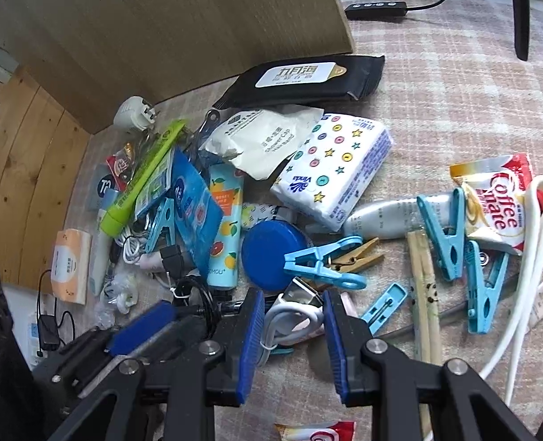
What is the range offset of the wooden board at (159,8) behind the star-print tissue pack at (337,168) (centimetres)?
5.3 centimetres
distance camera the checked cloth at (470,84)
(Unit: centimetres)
15.8 centimetres
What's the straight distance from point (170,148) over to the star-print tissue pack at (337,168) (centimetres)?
19.8 centimetres
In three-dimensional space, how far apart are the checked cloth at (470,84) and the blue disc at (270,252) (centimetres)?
21.1 centimetres
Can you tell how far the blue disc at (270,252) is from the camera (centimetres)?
18.5 centimetres
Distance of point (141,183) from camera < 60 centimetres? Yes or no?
yes
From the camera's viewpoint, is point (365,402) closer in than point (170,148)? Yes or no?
yes
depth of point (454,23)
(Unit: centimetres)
17.4 centimetres
